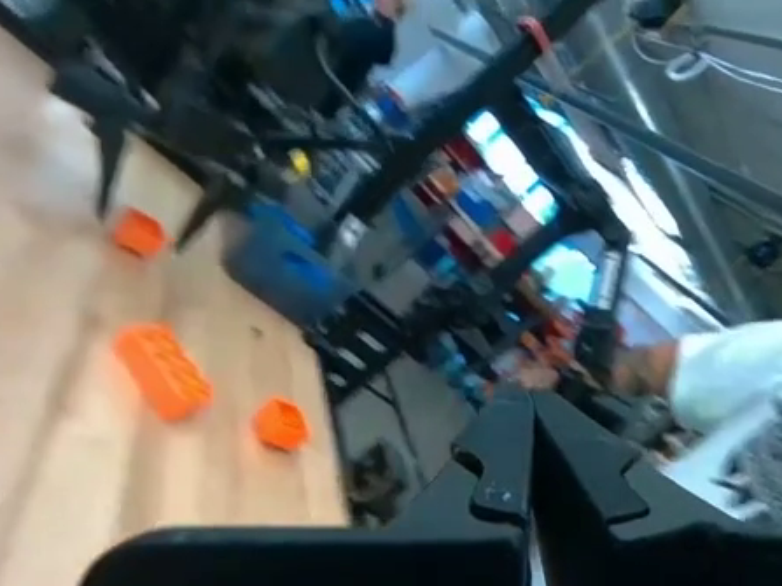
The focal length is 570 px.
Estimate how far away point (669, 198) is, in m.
4.650
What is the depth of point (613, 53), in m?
4.194
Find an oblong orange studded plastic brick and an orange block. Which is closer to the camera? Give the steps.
Oblong orange studded plastic brick: at (280, 420), depth ≈ 44.2 cm
Orange block: at (175, 387), depth ≈ 37.0 cm
Comparison: 37.0 < 44.2
Answer: orange block
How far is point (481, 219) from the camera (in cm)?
420.0
